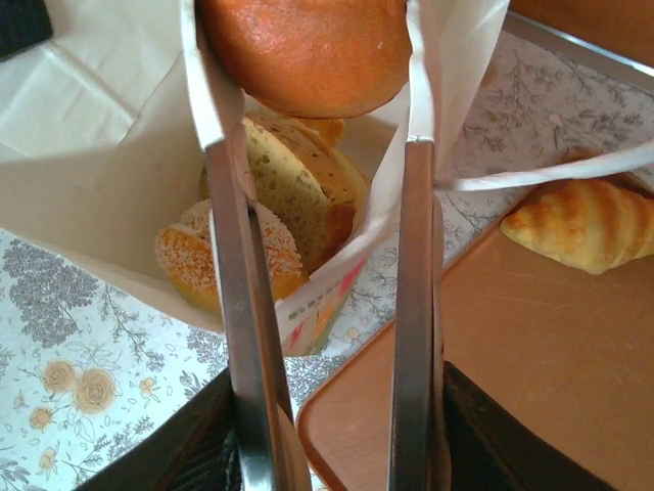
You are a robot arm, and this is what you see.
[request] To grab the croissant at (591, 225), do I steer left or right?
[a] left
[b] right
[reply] [b] right
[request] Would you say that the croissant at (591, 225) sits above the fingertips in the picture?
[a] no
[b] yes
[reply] [b] yes
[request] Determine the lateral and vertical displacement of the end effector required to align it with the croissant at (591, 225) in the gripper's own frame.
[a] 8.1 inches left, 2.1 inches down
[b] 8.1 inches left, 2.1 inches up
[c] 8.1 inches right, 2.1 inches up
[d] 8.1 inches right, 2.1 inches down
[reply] [d] 8.1 inches right, 2.1 inches down
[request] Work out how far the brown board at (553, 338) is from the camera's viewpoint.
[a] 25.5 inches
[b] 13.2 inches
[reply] [b] 13.2 inches
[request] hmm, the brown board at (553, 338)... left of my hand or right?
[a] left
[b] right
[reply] [b] right
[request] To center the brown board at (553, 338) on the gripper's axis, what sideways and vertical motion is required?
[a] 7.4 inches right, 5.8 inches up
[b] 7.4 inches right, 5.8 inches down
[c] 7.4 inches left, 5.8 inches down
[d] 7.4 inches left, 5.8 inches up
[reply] [b] 7.4 inches right, 5.8 inches down
